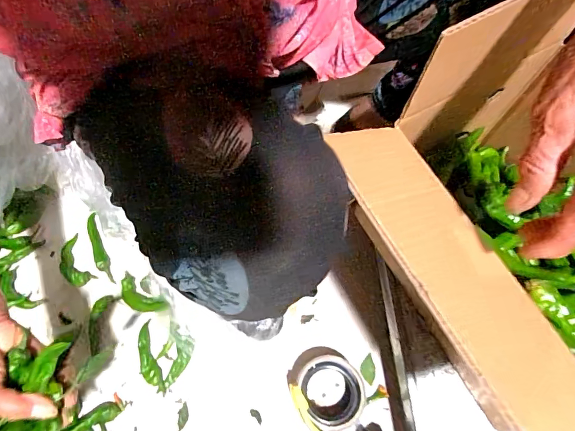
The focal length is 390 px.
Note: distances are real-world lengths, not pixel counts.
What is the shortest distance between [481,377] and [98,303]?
50.9 cm

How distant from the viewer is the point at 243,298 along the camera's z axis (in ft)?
0.62

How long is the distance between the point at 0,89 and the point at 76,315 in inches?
13.84

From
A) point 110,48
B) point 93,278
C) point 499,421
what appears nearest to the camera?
point 110,48

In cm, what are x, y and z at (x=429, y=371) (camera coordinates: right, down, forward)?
(16.1, 18.0, 47.2)

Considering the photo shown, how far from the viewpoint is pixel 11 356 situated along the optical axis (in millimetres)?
347

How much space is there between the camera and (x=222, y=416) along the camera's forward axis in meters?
0.53

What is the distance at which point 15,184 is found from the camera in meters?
0.58

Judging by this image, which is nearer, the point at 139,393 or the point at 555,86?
the point at 555,86

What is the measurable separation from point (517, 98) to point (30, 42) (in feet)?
1.52

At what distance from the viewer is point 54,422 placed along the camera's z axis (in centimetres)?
35.0

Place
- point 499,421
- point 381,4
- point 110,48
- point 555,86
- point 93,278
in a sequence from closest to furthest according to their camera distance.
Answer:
1. point 555,86
2. point 110,48
3. point 381,4
4. point 499,421
5. point 93,278

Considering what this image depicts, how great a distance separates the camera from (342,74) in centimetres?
44.9

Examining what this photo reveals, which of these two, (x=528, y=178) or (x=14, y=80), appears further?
(x=14, y=80)

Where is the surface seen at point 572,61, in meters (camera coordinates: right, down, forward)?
(0.150, -0.082, 0.224)

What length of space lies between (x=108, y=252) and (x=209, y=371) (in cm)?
24.7

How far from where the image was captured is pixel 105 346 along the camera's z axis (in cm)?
56.3

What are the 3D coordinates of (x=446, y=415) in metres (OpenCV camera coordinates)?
(0.177, 0.226, 0.464)

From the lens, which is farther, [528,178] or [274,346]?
[274,346]

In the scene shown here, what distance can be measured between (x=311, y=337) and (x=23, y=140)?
0.54m

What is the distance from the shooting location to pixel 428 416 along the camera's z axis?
1.521ft

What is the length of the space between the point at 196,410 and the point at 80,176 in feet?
1.19

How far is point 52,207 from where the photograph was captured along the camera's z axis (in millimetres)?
642
